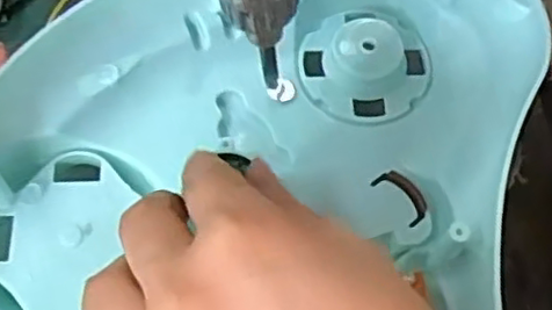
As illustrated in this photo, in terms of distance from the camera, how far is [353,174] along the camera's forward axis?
28.0cm

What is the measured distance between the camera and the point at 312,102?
29.7 centimetres

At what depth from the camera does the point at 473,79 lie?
289 millimetres

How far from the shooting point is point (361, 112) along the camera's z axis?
0.973ft

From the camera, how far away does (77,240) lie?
0.270 meters

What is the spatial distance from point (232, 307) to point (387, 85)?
0.484 feet

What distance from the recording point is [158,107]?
290 millimetres

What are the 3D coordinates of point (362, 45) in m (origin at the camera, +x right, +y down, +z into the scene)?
(0.034, -0.043, 0.295)

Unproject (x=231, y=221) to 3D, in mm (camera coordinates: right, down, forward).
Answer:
(-11, 16, 182)

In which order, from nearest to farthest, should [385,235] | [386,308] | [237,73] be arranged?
[386,308] < [385,235] < [237,73]

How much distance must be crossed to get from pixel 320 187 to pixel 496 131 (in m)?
0.068

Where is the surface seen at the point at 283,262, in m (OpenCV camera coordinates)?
(0.002, 0.026, 0.178)

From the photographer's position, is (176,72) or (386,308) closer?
(386,308)

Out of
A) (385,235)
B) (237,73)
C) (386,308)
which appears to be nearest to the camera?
(386,308)

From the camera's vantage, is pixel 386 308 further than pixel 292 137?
No

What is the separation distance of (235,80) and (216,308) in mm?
140

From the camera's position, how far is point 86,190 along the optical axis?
10.88 inches

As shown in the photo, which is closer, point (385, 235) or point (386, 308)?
point (386, 308)

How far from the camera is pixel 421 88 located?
29.9 cm

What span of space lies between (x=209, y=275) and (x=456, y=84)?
0.502ft

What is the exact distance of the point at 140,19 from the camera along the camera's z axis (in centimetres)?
28.6

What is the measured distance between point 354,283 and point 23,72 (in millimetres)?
150
